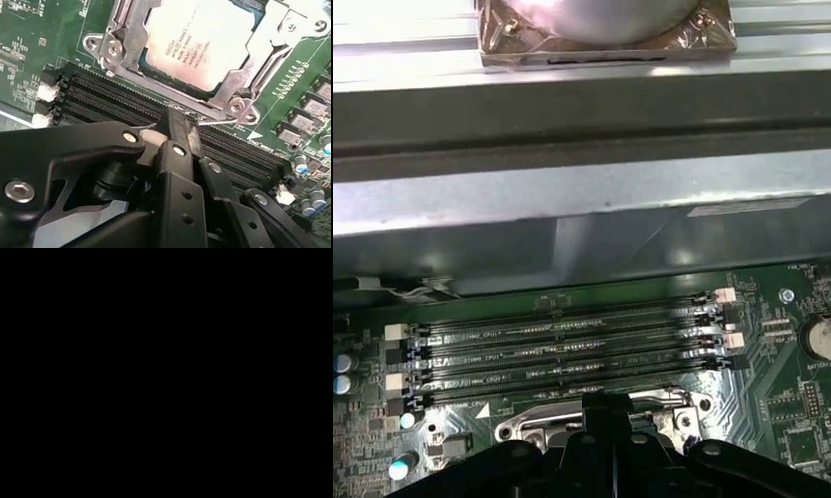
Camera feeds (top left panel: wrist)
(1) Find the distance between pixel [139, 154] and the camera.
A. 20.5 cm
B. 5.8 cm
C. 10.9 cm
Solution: C. 10.9 cm
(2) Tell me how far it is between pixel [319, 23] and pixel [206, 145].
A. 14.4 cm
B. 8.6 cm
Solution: B. 8.6 cm
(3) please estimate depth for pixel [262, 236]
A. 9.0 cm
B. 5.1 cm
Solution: A. 9.0 cm
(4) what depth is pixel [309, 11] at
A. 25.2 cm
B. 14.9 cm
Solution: B. 14.9 cm
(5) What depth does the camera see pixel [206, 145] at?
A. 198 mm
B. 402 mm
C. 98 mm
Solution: A. 198 mm
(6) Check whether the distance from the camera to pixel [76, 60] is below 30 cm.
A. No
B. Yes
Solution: B. Yes
